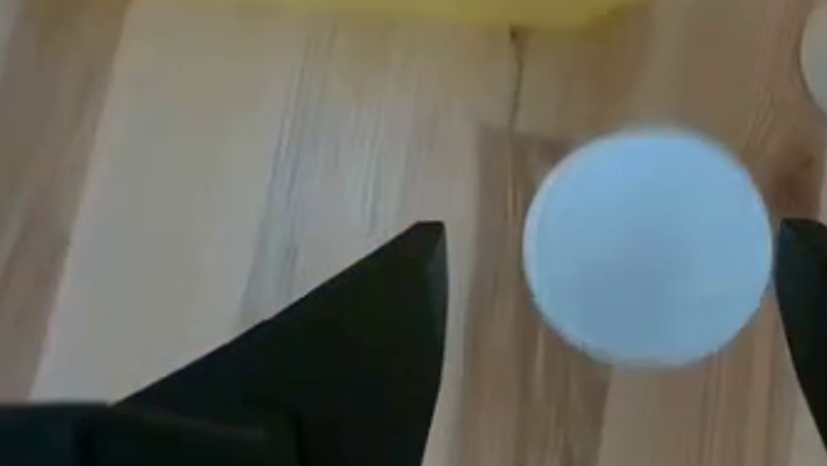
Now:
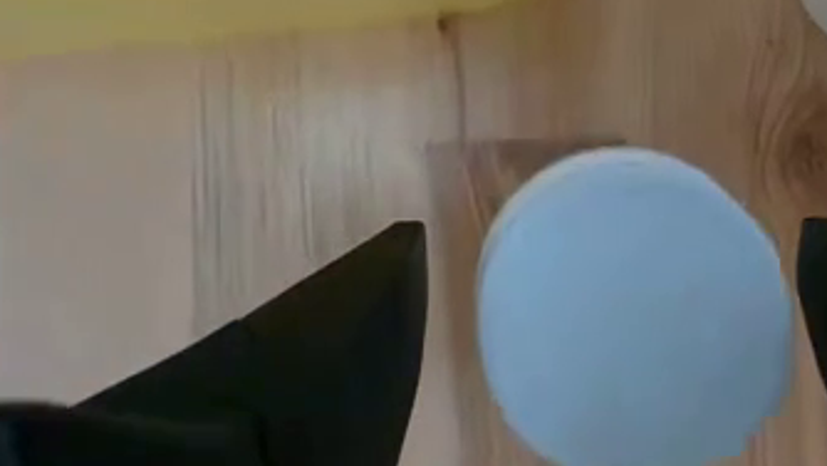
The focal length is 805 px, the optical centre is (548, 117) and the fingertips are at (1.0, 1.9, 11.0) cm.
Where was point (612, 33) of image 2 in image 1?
[649, 71]
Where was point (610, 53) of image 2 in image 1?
[644, 86]
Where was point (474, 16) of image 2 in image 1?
[541, 33]
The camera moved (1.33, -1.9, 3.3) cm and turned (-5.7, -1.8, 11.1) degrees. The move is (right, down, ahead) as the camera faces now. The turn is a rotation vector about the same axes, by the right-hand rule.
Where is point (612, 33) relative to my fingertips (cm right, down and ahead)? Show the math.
Same point in image 1: (649, 71)
Lens distortion: small
Corrected for the turn = (649, 71) rotated by (5.7, 1.8, -11.1) degrees = (657, -31)
Disparity in y = -31 − 33 = -64 px
Pixels from centre = -31 − 117 = -148 px
Depth = (focal length × move down − pixels from centre × move ahead) / disparity = (805 × (-1.9) − (-148) × 3.3) / (-64) = (-1529.5 − (-488.4)) / (-64) = -1041.1 / (-64) = 16.3 cm
Right of the camera = (x − centre x) × depth / focal length = (612 − 548) × 16.3 / 805 = 1.3 cm
Down from the camera = (y − centre y) × depth / focal length = (33 − 117) × 16.3 / 805 = -1.7 cm
Offset = (right, down, depth) − fingertips = (1.3, -1.7, 16.3) − (1.0, 1.9, 11.0) = (0.3, -3.6, 5.3) cm
Would closing now pinch that exact spot? no
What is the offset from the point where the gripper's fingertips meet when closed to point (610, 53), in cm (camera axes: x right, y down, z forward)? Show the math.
Same point in image 1: (644, 86)
Lens distortion: small
Corrected for the turn = (644, 86) rotated by (5.7, 1.8, -11.1) degrees = (655, -15)
Disparity in y = -15 − 53 = -68 px
Pixels from centre = -15 − 117 = -132 px
Depth = (focal length × move down − pixels from centre × move ahead) / disparity = (805 × (-1.9) − (-132) × 3.3) / (-68) = (-1529.5 − (-435.6)) / (-68) = -1093.9 / (-68) = 16.1 cm
Right of the camera = (x − centre x) × depth / focal length = (610 − 548) × 16.1 / 805 = 1.2 cm
Down from the camera = (y − centre y) × depth / focal length = (53 − 117) × 16.1 / 805 = -1.3 cm
Offset = (right, down, depth) − fingertips = (1.2, -1.3, 16.1) − (1.0, 1.9, 11.0) = (0.2, -3.2, 5.1) cm
Would closing now pinch that exact spot? no
